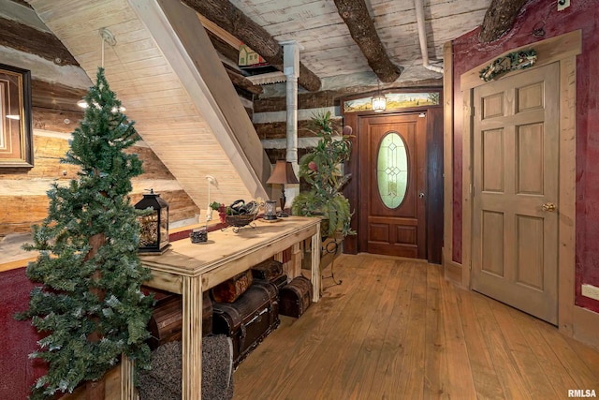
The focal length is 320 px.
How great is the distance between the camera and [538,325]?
2.58 meters

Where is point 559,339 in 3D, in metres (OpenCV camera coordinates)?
(1.91, 1.03, 2.36)

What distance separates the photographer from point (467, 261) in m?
3.35

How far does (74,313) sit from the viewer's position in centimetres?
132

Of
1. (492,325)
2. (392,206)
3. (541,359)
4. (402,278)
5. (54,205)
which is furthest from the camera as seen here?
(392,206)

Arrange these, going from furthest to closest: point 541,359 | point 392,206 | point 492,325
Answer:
1. point 392,206
2. point 492,325
3. point 541,359

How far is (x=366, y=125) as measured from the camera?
4664 mm

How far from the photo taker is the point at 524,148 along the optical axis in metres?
2.78

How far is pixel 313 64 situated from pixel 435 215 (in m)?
2.62

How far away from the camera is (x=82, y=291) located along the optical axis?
138cm

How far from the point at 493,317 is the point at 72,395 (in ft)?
9.99

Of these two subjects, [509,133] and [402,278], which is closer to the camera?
[509,133]

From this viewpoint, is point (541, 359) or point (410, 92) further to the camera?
point (410, 92)

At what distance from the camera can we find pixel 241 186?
325 centimetres

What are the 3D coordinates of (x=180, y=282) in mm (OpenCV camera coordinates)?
(-550, 379, 1477)

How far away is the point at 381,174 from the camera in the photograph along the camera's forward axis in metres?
4.70

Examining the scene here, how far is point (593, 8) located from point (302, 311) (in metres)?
3.12

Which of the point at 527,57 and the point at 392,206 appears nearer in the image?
the point at 527,57

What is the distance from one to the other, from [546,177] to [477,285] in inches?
49.0

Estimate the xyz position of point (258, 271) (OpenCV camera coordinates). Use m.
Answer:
(-0.33, 0.58, 2.62)

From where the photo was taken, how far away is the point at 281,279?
279 cm

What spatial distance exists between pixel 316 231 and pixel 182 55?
183 cm

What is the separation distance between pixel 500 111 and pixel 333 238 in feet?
6.71
